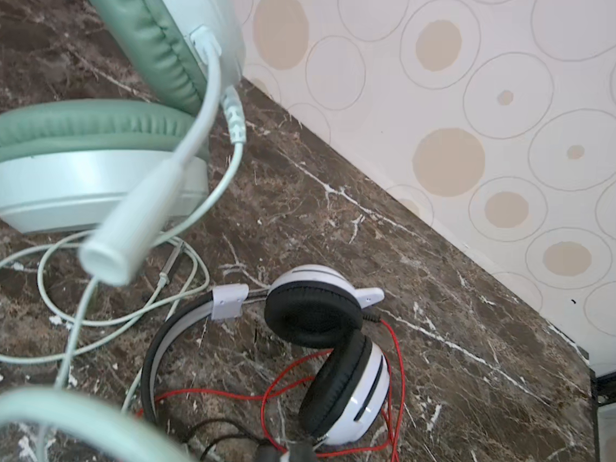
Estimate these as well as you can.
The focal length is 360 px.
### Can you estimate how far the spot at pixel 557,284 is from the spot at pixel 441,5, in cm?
43.0 cm

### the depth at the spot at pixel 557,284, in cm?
60.2 cm

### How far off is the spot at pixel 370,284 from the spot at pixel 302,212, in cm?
13.6 cm

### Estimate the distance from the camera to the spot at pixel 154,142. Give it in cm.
13.7 cm

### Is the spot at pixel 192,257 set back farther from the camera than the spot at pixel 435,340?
no

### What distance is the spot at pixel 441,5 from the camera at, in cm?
50.2 cm

